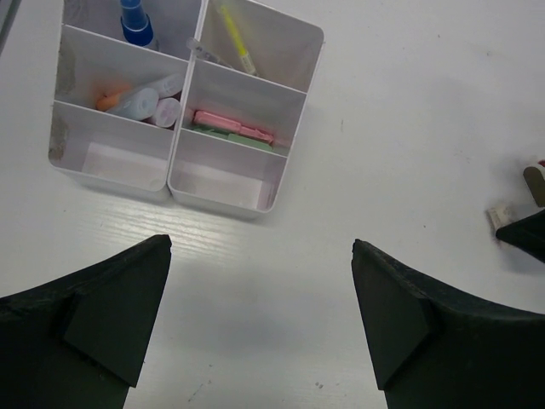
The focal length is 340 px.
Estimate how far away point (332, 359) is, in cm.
36.2
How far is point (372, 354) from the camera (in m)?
0.12
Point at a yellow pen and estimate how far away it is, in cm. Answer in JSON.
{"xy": [244, 57], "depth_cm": 29.2}
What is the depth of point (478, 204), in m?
0.43
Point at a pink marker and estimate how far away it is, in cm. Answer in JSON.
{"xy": [210, 119], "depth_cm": 33.8}
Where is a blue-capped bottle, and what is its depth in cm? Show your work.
Location: (134, 20)
Edges: (123, 30), (150, 21)
Apparent size = √((150 - 123)² + (30 - 21)²) = 28 px
Actual size ≈ 2.2 cm
Distance = focal length · actual size / apparent size = 340 · 2.2 / 28 = 26.7 cm
